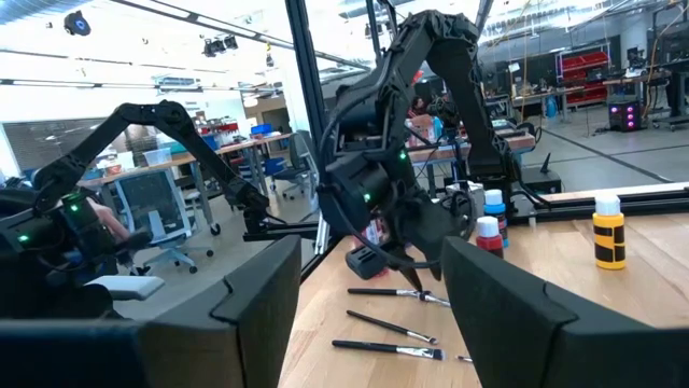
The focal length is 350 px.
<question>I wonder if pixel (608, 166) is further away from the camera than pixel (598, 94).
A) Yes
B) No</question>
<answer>B</answer>
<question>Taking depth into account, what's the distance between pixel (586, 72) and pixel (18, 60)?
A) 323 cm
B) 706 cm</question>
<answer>B</answer>
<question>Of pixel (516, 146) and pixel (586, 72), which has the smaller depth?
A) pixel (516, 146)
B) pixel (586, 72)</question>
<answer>A</answer>
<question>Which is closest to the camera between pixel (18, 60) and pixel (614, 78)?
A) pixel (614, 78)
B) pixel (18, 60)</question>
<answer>B</answer>
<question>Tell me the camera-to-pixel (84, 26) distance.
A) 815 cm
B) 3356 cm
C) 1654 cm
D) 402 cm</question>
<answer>D</answer>
